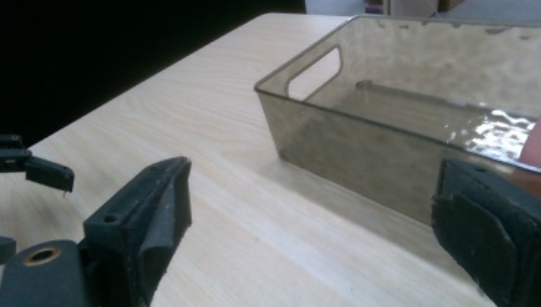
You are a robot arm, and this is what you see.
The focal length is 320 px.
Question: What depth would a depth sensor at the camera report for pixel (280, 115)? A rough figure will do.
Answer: 25 centimetres

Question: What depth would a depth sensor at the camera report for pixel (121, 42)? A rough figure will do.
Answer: 98 centimetres

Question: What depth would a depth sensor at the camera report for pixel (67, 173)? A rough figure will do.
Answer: 29 centimetres

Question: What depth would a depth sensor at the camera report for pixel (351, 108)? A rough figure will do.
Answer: 34 centimetres

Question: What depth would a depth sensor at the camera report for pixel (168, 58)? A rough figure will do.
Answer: 112 centimetres

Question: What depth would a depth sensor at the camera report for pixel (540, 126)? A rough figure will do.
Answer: 15 centimetres

